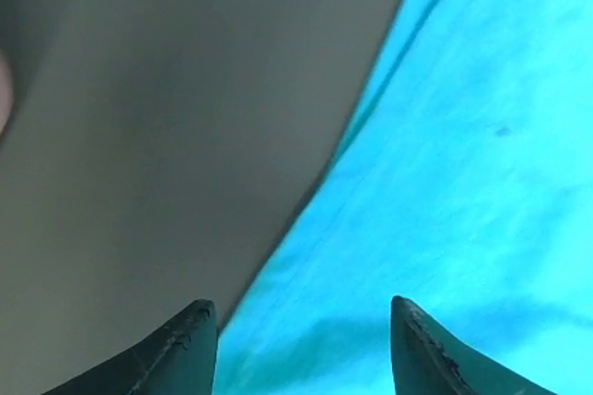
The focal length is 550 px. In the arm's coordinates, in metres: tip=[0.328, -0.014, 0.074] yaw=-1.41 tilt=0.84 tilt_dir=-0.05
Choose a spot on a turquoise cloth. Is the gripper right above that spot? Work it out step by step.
Turquoise cloth: pixel (537, 177)
Where the gripper would land: (271, 287)
Gap right in the image ~ 0.104 m
Gap up in the image ~ 0.040 m
Image right, in the arm's axes = (cos(yaw), sin(yaw)) = (cos(-1.41), sin(-1.41)) = (0.160, -0.987)
Image up, in the arm's axes = (-sin(yaw), cos(yaw)) = (0.987, 0.160)
Move = gap right * image right + gap up * image up = 0.104 * (0.160, -0.987) + 0.040 * (0.987, 0.160) = (0.056, -0.096) m
Goal = tip + move = (0.328, -0.014) + (0.056, -0.096) = (0.384, -0.110) m
Length of the move = sqrt(0.056**2 + (-0.096)**2) = 0.111 m
Lined up (within 0.02 m)? 0.111 >= 0.02, so no
